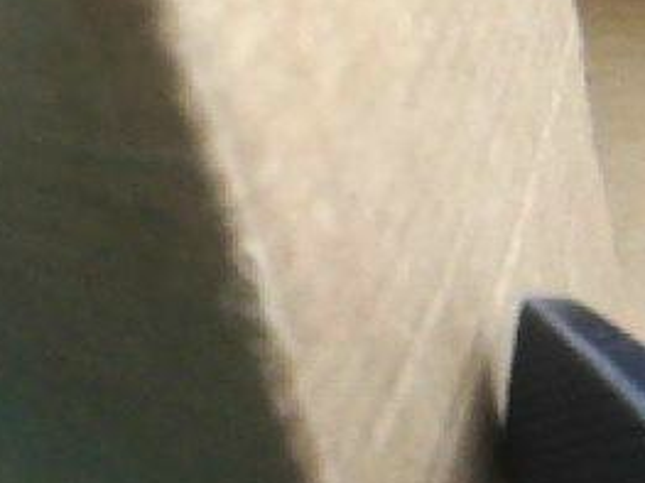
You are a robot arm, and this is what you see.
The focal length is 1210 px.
* **camera distance difference pixel <518, 194> vs pixel <194, 476> (centimeters):** 4.1
* **straight-line distance pixel <423, 317> to pixel <383, 302> (centimeters):** 1.0
* **sensor-to-pixel <415, 221> distance (centimeters):** 11.0
* **pixel <423, 317> depth value (centimeters):** 11.2
* **pixel <518, 194> ↔ pixel <415, 221> distance (centimeters):** 3.5
* **pixel <383, 302> camera distance (centimeters):** 10.3
* **pixel <187, 467> camera distance (centimeters):** 10.1
